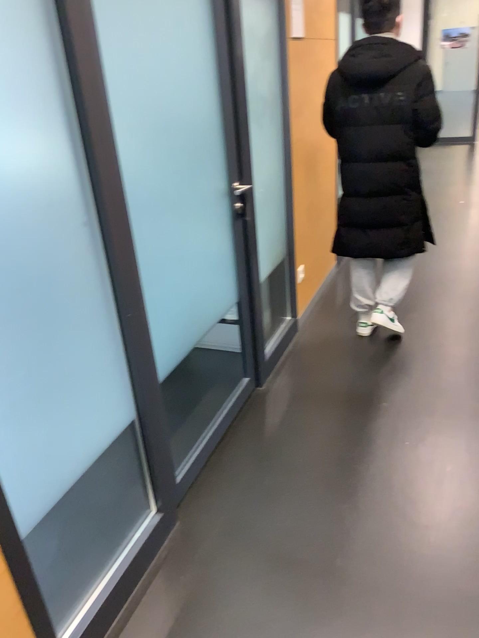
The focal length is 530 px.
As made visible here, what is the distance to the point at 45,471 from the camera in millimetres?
1276

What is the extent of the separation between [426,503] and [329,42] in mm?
2600

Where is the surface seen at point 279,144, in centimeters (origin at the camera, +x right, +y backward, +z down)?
(20, -262, -83)

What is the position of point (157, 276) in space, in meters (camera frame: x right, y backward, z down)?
(-0.26, -1.72, -0.11)

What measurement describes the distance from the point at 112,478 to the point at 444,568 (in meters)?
1.25

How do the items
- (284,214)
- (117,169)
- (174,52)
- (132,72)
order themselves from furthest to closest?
(284,214)
(174,52)
(132,72)
(117,169)

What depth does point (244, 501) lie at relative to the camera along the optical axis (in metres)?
1.98

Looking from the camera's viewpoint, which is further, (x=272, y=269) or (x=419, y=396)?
(x=272, y=269)

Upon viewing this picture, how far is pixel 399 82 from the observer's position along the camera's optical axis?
242cm

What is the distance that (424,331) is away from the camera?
10.0 ft

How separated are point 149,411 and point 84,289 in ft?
1.58

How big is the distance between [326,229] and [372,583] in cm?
225

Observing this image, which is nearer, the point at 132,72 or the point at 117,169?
the point at 117,169

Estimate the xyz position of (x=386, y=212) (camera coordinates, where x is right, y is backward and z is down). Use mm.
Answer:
(748, -2672, -506)

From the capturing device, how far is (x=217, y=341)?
306 cm

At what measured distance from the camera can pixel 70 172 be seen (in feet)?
4.16

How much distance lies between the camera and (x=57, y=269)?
126 centimetres

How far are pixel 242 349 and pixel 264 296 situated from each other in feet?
1.31

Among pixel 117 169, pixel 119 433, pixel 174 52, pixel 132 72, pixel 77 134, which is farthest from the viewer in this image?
pixel 119 433

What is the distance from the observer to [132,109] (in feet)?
4.95

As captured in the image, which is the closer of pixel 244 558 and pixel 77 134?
pixel 77 134

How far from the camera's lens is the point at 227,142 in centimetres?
210

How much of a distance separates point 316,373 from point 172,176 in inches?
55.5
